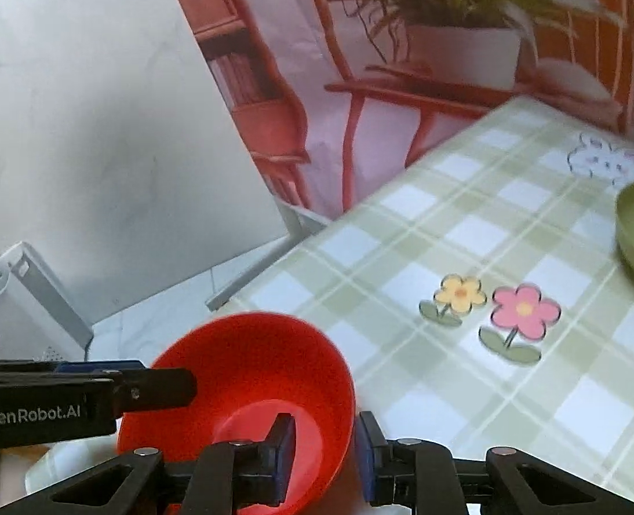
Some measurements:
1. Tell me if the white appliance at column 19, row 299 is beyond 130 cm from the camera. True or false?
False
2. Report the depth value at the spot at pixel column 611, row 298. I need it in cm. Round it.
23 cm
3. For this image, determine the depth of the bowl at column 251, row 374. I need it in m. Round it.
0.21 m
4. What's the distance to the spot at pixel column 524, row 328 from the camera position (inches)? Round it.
9 in
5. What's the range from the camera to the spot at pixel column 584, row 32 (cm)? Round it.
33 cm
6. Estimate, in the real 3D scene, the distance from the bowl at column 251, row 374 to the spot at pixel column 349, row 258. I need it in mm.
135 mm
